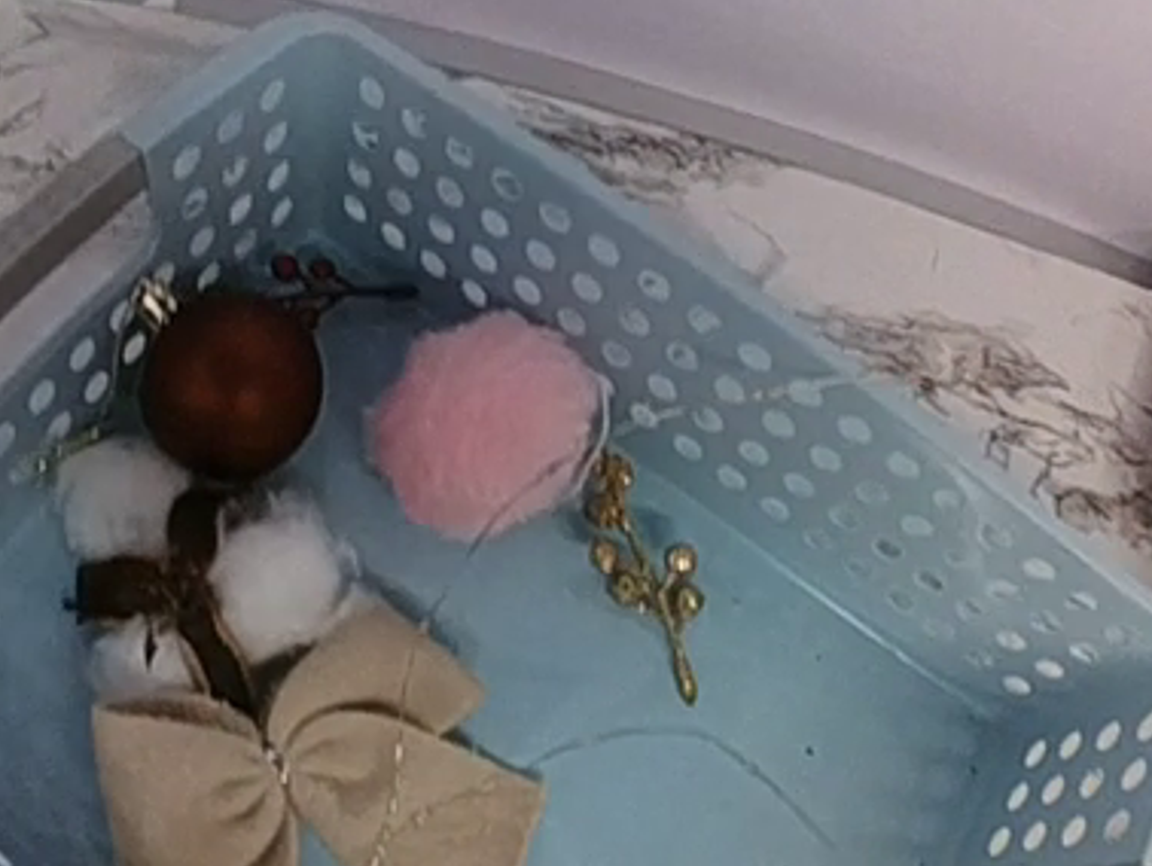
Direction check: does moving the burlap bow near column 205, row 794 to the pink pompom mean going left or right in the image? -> right
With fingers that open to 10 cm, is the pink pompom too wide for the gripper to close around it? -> nope
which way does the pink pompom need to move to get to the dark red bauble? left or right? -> left
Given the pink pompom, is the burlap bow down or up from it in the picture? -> down
